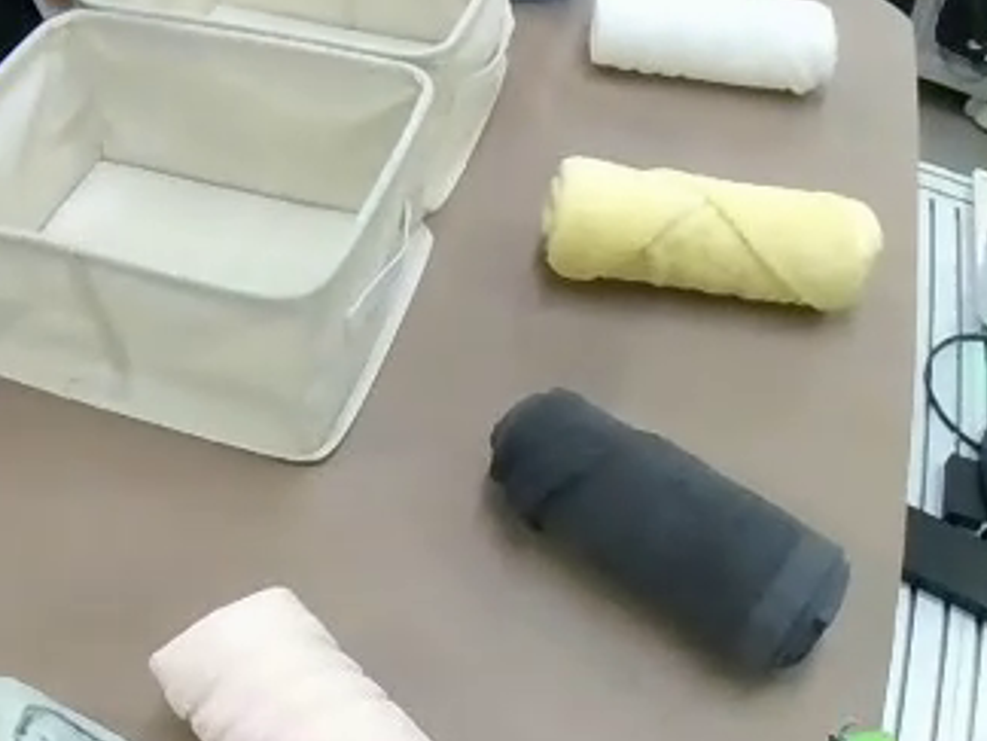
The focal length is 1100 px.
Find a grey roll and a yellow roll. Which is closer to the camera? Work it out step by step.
Grey roll: pixel (705, 550), depth ≈ 55.6 cm
Yellow roll: pixel (787, 245), depth ≈ 68.8 cm
Depths: 55.6 < 68.8
Closer to the camera: grey roll
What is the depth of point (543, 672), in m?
0.586
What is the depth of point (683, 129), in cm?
84.5
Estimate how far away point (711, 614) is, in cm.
55.8
